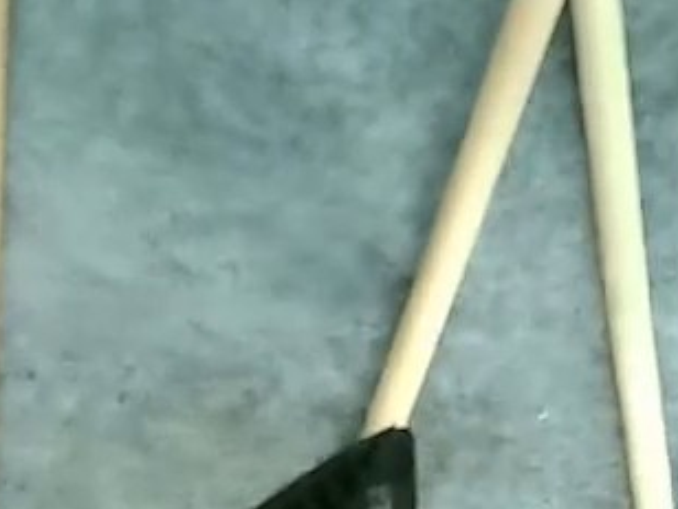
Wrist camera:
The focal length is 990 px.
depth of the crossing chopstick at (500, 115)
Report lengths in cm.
12.6cm

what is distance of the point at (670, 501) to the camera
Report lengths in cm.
14.7cm

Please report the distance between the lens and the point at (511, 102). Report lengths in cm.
12.6cm

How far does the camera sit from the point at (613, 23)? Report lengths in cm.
12.2cm

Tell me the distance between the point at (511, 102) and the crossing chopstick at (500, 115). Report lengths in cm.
0.2cm

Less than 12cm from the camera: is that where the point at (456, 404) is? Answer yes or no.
no

